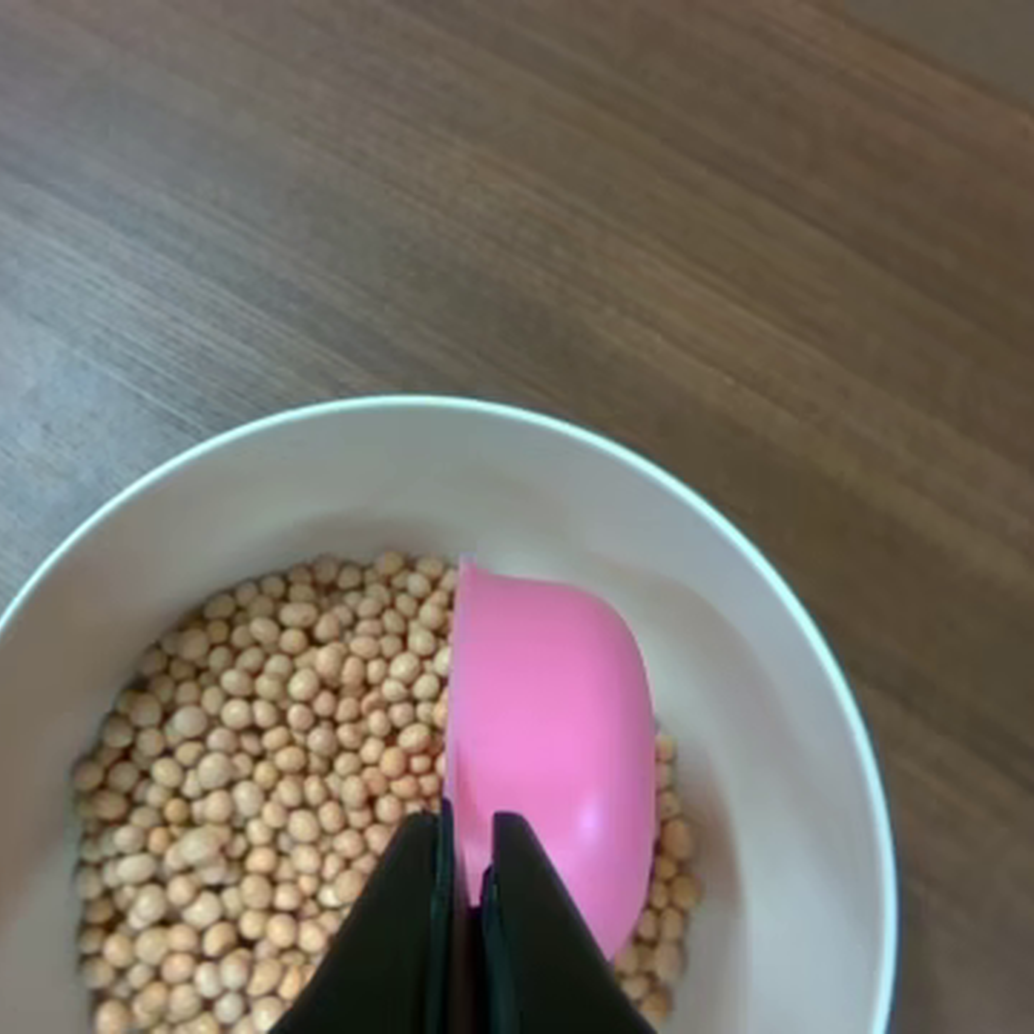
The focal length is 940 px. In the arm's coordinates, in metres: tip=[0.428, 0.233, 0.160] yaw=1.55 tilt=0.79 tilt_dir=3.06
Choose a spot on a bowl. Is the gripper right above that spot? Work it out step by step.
Bowl: at (429, 475)
Going straight down, the gripper lands at: (429, 859)
Offset right in the image ≈ -0.005 m
Offset up in the image ≈ 0.079 m
Image right, in the arm's axes = (cos(yaw), sin(yaw)) = (cos(1.55), sin(1.55)) = (0.021, 1.000)
Image up, in the arm's axes = (-sin(yaw), cos(yaw)) = (-1.000, 0.021)
Move = offset right × image right + offset up × image up = -0.005 × (0.021, 1.000) + 0.079 × (-1.000, 0.021) = (-0.079, -0.003) m
New position = tip + move = (0.428, 0.233) + (-0.079, -0.003) = (0.349, 0.230) m
Length of the move = √((-0.079)² + (-0.003)²) = 0.079 m
Lined up (within 0.02 m)? 0.079 ≥ 0.02, so no
